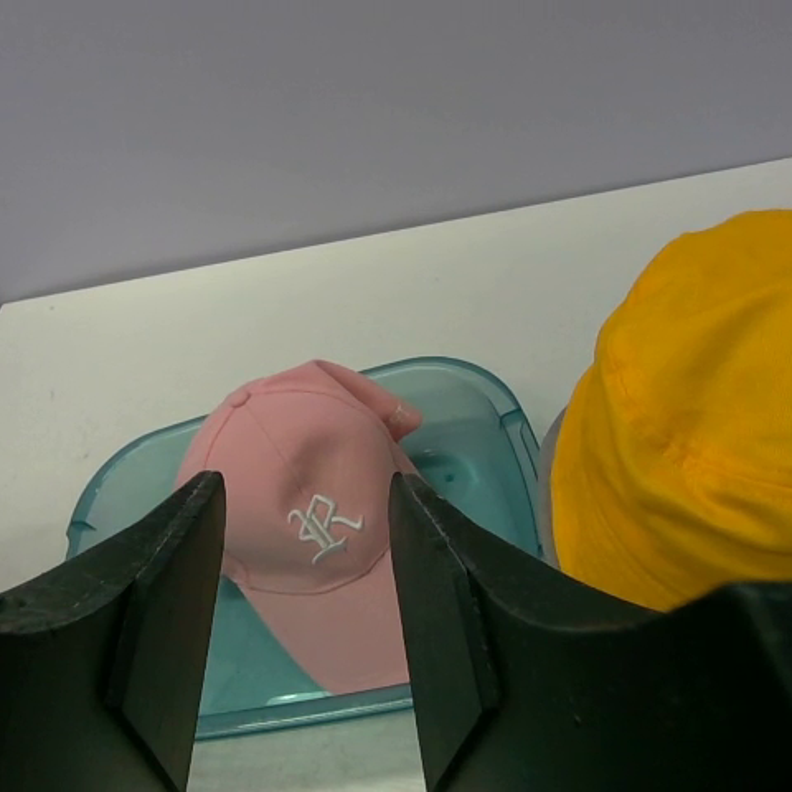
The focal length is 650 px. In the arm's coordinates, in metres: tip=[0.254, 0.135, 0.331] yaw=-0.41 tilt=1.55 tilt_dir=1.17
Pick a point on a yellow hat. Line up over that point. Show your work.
Yellow hat: at (693, 482)
Spot straight below the gripper: (512, 747)
Error right in the picture ≈ 0.105 m
Error up in the picture ≈ 0.042 m
Picture right, in the arm's axes = (cos(yaw), sin(yaw)) = (cos(-0.41), sin(-0.41)) = (0.917, -0.399)
Picture up, in the arm's axes = (-sin(yaw), cos(yaw)) = (0.399, 0.917)
Move = error right × picture right + error up × picture up = 0.105 × (0.917, -0.399) + 0.042 × (0.399, 0.917) = (0.113, -0.003) m
New position = tip + move = (0.254, 0.135) + (0.113, -0.003) = (0.367, 0.132) m
Length of the move = √(0.113² + (-0.003)²) = 0.113 m
Lined up already (within 0.02 m)? 0.113 ≥ 0.02, so no
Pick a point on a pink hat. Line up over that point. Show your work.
Pink hat: at (301, 444)
Spot straight below the gripper: (512, 747)
Error right in the picture ≈ -0.086 m
Error up in the picture ≈ 0.163 m
Picture right, in the arm's axes = (cos(yaw), sin(yaw)) = (cos(-0.41), sin(-0.41)) = (0.917, -0.399)
Picture up, in the arm's axes = (-sin(yaw), cos(yaw)) = (0.399, 0.917)
Move = error right × picture right + error up × picture up = -0.086 × (0.917, -0.399) + 0.163 × (0.399, 0.917) = (-0.014, 0.184) m
New position = tip + move = (0.254, 0.135) + (-0.014, 0.184) = (0.240, 0.319) m
Length of the move = √((-0.014)² + 0.184²) = 0.185 m
Lined up already (within 0.02 m)? 0.185 ≥ 0.02, so no
